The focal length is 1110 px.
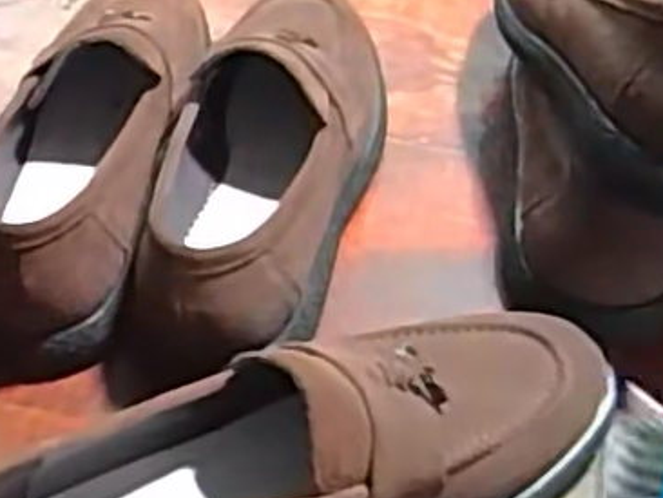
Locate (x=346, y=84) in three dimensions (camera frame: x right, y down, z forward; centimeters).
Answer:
(0.7, -8.4, 56.2)

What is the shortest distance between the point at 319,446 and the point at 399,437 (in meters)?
0.033

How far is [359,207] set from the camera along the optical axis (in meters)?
0.573

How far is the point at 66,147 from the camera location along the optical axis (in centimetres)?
56.5

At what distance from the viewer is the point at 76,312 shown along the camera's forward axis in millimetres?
489

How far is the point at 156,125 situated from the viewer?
53.4 centimetres

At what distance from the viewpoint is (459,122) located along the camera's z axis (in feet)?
2.061

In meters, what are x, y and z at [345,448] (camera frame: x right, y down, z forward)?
(0.004, 0.069, 0.394)

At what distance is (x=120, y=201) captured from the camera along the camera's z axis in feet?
1.650

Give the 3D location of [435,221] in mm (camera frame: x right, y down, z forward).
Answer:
(52, -14, 571)

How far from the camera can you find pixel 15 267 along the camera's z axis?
18.29 inches

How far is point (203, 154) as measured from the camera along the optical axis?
0.557 m

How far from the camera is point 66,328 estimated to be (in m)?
0.491
